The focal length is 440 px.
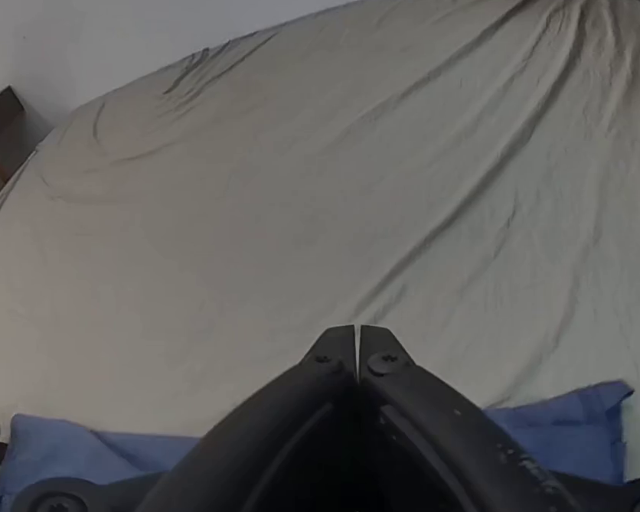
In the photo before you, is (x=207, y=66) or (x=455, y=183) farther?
(x=207, y=66)

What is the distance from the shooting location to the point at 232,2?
4.127 feet

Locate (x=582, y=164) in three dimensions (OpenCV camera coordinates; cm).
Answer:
(32.4, -9.9, 46.4)

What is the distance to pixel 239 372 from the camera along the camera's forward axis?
485 mm

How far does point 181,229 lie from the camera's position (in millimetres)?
707

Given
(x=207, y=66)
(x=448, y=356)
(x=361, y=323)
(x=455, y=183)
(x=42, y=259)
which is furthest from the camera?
(x=207, y=66)

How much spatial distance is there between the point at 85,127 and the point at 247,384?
1293 millimetres

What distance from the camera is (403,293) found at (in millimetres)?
468

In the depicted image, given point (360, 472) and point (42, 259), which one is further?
point (42, 259)

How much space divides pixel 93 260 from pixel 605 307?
78.7 cm

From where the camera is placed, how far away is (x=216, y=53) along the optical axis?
133.1 centimetres

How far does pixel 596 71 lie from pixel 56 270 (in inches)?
41.17

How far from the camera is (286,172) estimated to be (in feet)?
2.305

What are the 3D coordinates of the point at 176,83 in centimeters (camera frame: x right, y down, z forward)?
(-47.2, -52.6, 126.9)

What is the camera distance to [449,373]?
1.279 ft

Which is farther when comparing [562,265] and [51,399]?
[51,399]

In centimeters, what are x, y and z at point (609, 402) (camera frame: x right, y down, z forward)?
(23.0, 13.7, 30.1)

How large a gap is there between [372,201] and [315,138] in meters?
0.219

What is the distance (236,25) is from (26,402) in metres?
1.275

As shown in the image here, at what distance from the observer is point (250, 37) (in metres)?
1.308

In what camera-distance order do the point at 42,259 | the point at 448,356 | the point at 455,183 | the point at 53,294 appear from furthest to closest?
the point at 42,259, the point at 53,294, the point at 455,183, the point at 448,356

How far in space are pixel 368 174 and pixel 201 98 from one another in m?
0.676

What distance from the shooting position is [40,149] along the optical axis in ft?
4.723
